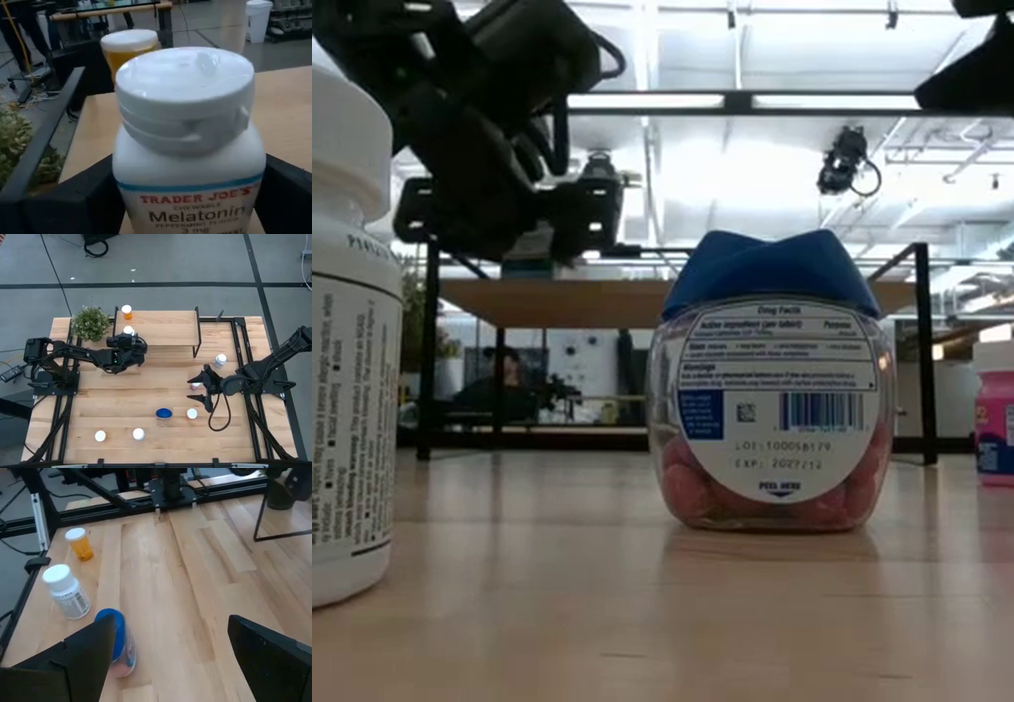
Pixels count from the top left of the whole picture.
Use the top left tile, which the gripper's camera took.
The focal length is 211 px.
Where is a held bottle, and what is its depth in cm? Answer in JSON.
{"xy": [189, 149], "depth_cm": 6.3}
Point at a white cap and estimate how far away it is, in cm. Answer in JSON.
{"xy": [186, 130], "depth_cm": 6.0}
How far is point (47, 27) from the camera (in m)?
2.46
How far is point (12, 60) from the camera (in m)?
3.11
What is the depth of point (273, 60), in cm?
272.1
